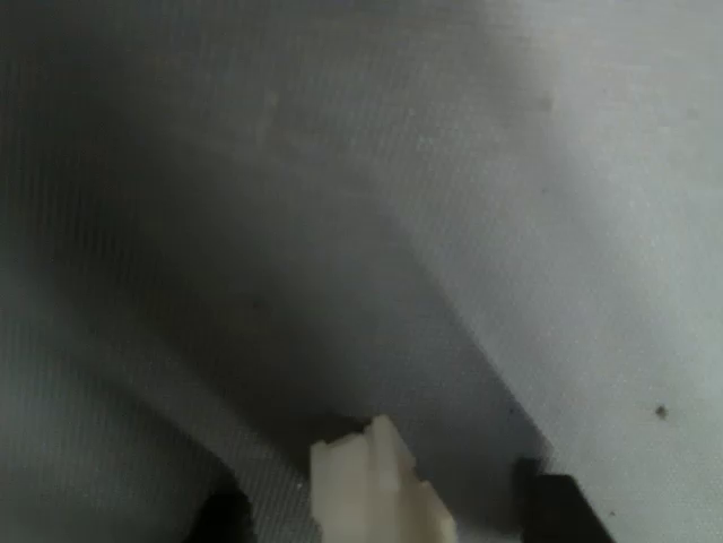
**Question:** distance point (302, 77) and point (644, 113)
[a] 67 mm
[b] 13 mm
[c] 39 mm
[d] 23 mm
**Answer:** [c] 39 mm

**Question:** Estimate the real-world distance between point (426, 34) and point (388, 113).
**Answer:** 9 mm

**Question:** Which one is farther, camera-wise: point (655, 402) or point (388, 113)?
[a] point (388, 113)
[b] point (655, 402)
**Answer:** [b] point (655, 402)

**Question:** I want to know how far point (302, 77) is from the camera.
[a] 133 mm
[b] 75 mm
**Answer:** [b] 75 mm

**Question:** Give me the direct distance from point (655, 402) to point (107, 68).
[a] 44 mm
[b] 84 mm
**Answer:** [b] 84 mm

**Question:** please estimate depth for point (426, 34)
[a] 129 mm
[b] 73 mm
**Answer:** [b] 73 mm

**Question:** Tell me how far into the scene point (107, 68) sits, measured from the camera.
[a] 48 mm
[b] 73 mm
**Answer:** [b] 73 mm

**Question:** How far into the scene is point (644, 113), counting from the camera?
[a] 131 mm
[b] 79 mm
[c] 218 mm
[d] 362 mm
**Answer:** [b] 79 mm

